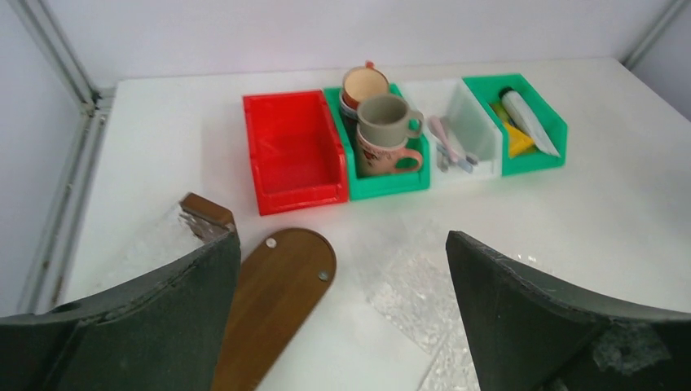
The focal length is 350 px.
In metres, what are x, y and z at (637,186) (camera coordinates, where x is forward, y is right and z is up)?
(0.589, 0.493, 0.018)

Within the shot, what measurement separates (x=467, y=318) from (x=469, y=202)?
17.01 inches

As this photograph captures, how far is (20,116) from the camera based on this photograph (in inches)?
17.79

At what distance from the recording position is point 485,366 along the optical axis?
109mm

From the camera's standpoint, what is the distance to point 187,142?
547mm

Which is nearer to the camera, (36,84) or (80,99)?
(36,84)

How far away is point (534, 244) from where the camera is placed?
49.7 cm

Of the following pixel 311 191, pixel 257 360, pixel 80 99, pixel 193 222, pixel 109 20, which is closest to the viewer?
pixel 257 360

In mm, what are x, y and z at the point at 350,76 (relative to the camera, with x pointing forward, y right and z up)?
(492, 5, 169)

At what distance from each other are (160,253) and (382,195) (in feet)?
1.002

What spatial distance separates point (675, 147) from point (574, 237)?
36.2 centimetres

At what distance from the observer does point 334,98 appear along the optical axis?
1.725 feet

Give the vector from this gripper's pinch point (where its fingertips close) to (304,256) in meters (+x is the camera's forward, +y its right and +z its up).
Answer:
(0.272, -0.050, -0.054)

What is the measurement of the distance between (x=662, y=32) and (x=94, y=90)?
119.0 centimetres

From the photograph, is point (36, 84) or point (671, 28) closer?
point (36, 84)

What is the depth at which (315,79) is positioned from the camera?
0.677 m

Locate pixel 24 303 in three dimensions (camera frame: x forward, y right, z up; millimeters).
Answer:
(417, -387, -128)

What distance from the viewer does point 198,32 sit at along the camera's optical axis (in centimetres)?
58.8

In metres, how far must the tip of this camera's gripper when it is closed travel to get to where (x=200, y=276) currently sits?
0.061

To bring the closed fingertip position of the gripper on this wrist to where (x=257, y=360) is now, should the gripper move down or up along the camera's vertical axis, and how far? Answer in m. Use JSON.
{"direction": "down", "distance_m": 0.146}

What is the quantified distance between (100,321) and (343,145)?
41.5 centimetres

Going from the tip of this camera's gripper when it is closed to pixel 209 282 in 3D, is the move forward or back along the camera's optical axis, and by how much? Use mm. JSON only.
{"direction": "back", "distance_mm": 34}

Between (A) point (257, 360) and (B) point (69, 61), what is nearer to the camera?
(A) point (257, 360)

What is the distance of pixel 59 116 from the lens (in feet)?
1.748

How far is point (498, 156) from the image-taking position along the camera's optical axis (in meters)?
0.522

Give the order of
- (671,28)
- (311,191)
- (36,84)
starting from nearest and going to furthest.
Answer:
(311,191) → (36,84) → (671,28)

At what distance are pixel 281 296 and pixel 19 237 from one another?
33.4 centimetres
